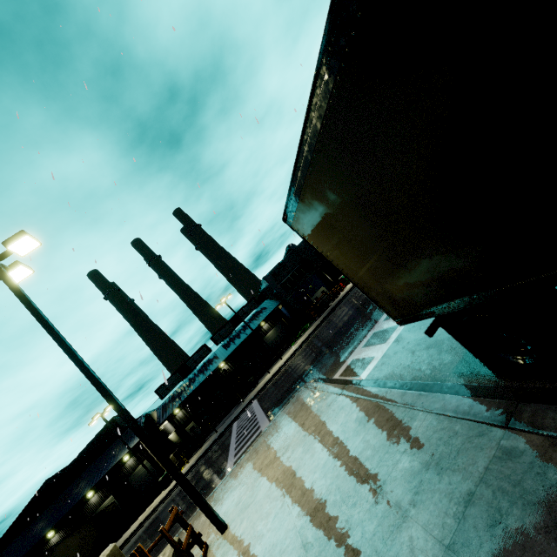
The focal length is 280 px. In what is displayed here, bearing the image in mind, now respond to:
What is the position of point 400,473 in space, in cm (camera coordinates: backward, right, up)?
(-356, 156, -249)

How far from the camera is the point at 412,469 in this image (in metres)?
3.45

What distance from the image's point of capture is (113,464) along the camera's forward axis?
2980 cm

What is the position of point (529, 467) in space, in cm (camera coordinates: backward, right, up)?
(-239, 216, -162)

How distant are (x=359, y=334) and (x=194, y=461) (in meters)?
21.5

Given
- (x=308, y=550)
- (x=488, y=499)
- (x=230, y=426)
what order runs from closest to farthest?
(x=488, y=499) → (x=308, y=550) → (x=230, y=426)

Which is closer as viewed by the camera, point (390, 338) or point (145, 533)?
point (390, 338)

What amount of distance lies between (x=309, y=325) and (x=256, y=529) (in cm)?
3334

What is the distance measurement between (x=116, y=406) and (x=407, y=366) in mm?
7379

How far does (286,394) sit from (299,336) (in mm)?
22877

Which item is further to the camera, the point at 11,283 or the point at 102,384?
the point at 11,283

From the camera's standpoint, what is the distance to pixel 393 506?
3.24 meters

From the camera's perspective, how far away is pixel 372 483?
3.83 m

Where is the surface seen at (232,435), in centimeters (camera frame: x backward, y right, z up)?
(-2005, -329, -1131)

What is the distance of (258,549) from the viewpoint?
16.2 feet

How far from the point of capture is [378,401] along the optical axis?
5.50 meters

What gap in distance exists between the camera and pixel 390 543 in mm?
2916

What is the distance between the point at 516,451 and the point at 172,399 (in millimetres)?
44950

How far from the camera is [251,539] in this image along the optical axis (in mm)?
5430

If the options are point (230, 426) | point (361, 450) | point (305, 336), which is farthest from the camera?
point (305, 336)

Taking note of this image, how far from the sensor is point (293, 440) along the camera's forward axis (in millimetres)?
7777

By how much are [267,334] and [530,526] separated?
47.1m

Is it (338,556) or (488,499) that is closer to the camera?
(488,499)
